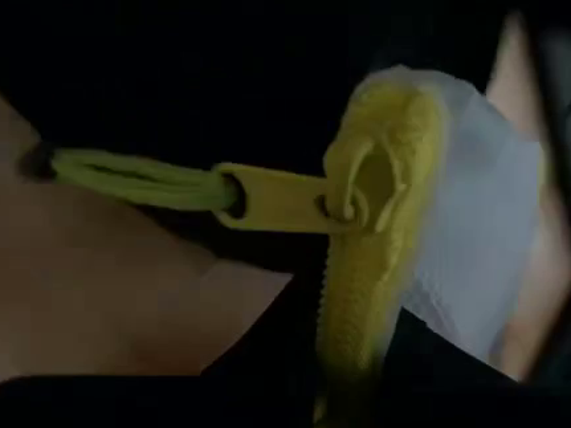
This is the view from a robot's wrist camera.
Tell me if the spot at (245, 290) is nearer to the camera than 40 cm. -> Yes.
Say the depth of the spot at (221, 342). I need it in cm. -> 21 cm.
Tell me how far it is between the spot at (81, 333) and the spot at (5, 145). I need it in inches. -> 3 in.
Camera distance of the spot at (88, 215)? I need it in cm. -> 17 cm.
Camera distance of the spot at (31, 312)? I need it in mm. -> 160 mm.
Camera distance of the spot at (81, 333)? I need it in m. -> 0.17 m.
